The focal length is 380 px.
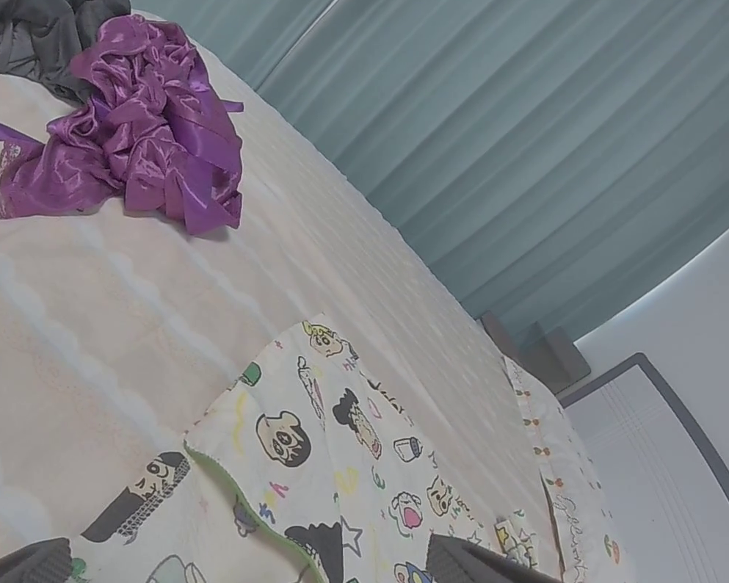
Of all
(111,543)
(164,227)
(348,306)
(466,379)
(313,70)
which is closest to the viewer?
(111,543)

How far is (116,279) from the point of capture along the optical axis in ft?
0.676

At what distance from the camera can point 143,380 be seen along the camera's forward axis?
0.175 meters

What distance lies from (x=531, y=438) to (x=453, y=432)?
1.706 feet

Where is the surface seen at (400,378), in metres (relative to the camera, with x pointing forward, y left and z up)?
(0.458, -0.045, -0.102)

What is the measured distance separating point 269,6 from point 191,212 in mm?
1353

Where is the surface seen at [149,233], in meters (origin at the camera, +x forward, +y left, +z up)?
(0.263, 0.162, 0.050)

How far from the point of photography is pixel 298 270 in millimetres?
429

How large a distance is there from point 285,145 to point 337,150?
605mm

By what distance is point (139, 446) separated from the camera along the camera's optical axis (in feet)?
0.485

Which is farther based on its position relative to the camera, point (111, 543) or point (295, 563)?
point (295, 563)

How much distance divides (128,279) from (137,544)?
0.166 m

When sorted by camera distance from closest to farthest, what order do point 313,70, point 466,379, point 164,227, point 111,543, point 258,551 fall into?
point 111,543 < point 258,551 < point 164,227 < point 466,379 < point 313,70

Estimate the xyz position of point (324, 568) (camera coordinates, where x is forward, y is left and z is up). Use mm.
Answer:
(165, 13, -141)

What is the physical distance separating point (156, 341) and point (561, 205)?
1596 millimetres

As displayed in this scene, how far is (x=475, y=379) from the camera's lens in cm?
80.8

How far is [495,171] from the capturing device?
1433 mm

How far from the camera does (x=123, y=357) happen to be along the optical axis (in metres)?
0.174

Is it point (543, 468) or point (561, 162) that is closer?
point (543, 468)

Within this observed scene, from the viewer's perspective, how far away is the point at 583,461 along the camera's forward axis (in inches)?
36.88

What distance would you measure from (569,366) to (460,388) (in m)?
1.073

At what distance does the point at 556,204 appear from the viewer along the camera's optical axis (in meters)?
1.476
